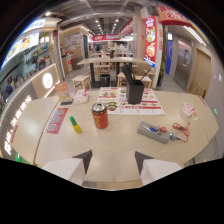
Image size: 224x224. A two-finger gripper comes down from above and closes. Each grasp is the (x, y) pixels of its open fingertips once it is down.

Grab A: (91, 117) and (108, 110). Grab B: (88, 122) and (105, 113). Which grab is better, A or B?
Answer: A

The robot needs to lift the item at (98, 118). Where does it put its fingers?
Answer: [[89, 114], [109, 111]]

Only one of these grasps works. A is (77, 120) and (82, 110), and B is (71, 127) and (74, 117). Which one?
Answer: B

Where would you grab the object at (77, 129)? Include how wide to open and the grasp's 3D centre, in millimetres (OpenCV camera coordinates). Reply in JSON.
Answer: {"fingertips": [[70, 125], [78, 121]], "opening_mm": 41, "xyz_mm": [-158, 45, 339]}

